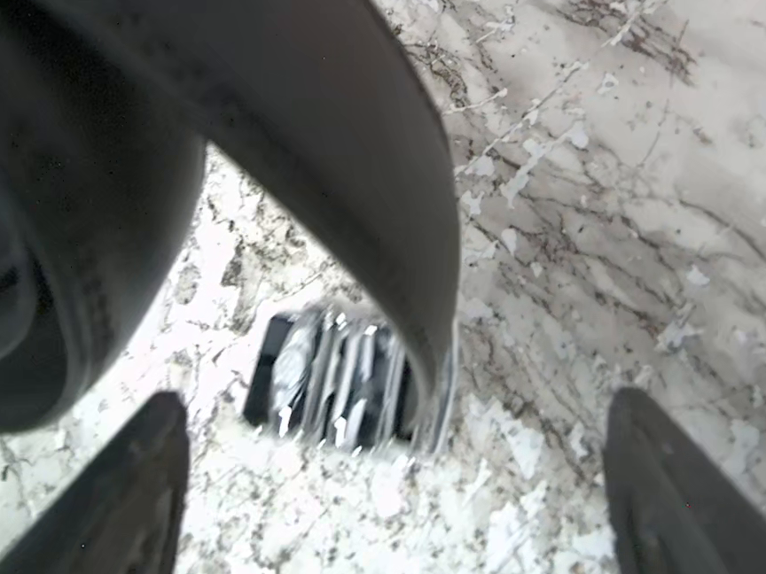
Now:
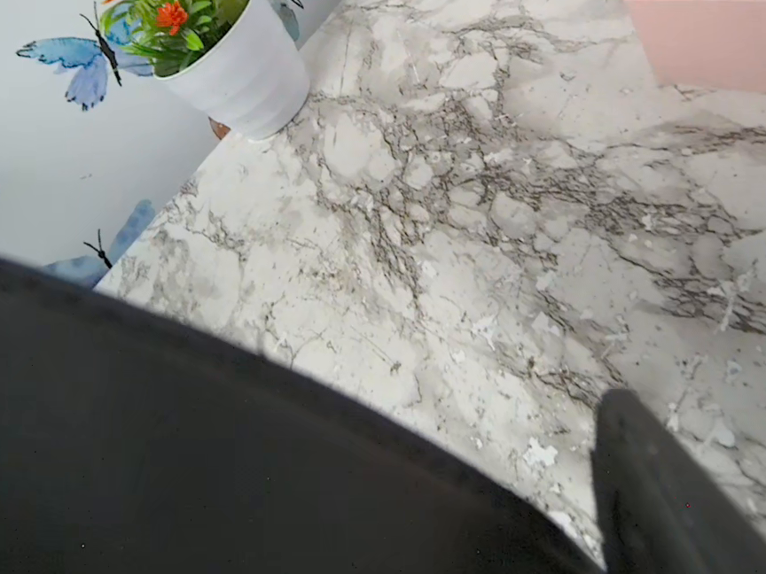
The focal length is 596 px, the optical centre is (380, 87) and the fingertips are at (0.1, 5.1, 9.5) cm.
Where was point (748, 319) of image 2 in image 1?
[642, 40]
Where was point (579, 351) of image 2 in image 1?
[454, 30]
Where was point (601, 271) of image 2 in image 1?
out of view
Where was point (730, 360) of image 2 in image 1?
[609, 73]
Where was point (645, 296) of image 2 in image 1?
out of view
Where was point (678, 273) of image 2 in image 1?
out of view
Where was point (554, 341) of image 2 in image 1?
[429, 15]
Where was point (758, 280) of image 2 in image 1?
[666, 6]
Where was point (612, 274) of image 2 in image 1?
out of view
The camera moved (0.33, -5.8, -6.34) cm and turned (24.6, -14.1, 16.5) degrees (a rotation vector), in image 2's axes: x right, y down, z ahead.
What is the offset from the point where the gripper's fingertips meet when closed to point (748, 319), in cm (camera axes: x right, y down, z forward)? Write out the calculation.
Same point in image 1: (642, 40)
Lens distortion: small
With the camera's turn undone = (642, 40) rotated by (-24.6, 14.1, -16.5) degrees = (866, 201)
Shift in x = 866 − 748 = 118 px
Pixels from centre = 866 − 380 = 486 px
Depth = (focal length × move right − pixels from centre × move ahead) ÷ shift = (596 × 0.33 − 486 × (-6.34)) ÷ 118 = (196.68 − (-3081.24)) ÷ 118 = 3277.92 ÷ 118 = 27.8 cm
Right of the camera ≈ 17.2 cm
Down from the camera ≈ 10.1 cm
From the fingertips = (right, down, depth) − fingertips = (17.2, 10.1, 27.8) − (0.1, 5.1, 9.5) = (17.1, 5.0, 18.3) cm
Between the fingers? no
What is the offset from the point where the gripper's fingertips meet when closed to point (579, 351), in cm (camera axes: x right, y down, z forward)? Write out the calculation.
Same point in image 1: (454, 30)
Lens distortion: small, but non-square pixels can throw off triangulation
Estimated depth ≈ 30.8 cm
Right of the camera ≈ 10.3 cm
Down from the camera ≈ 12.7 cm
From the fingertips = (right, down, depth) − fingertips = (10.3, 12.7, 30.8) − (0.1, 5.1, 9.5) = (10.2, 7.6, 21.3) cm
Between the fingers? no
